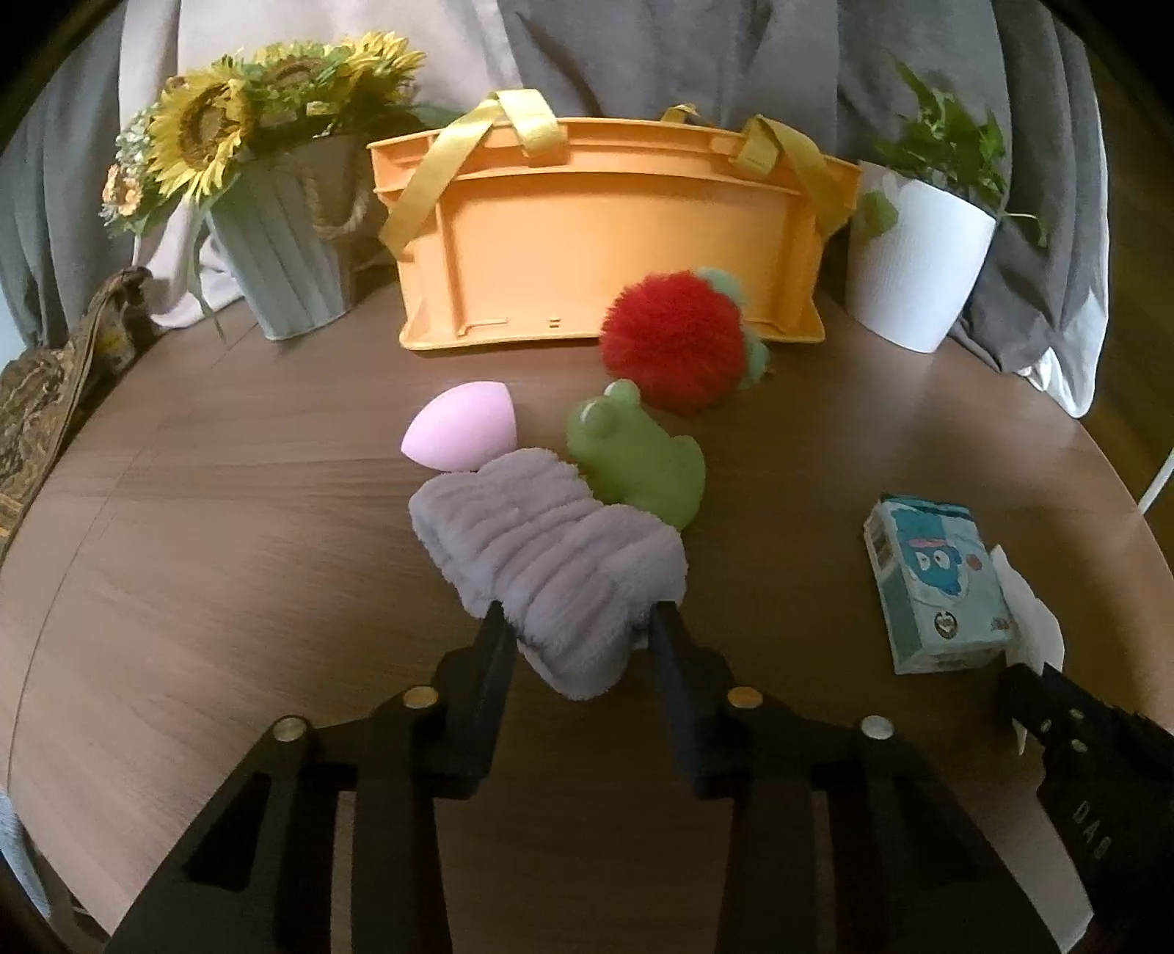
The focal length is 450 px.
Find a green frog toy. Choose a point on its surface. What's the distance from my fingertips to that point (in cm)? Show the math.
Where the fingertips would meet: pixel (581, 615), depth: about 13.1 cm
Green frog toy: pixel (637, 459), depth: about 15.9 cm
Ahead = object depth - fingertip depth = 15.9 - 13.1 = 2.8 cm
Right of the fingertips: about 2.0 cm
Down from the fingertips: about -4.8 cm
Total distance = sqrt(ahead^2 + right^2 + down^2) = sqrt(2.8^2 + 2.0^2 + (-4.8)^2) = 5.9 cm
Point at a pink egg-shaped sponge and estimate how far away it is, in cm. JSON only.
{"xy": [464, 428], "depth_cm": 17.7}
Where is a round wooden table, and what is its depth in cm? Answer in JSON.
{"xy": [221, 514], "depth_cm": 17.9}
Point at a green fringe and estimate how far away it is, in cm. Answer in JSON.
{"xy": [724, 285], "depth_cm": 20.8}
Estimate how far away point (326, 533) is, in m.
0.17
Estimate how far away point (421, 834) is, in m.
0.05
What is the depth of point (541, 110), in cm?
15.7
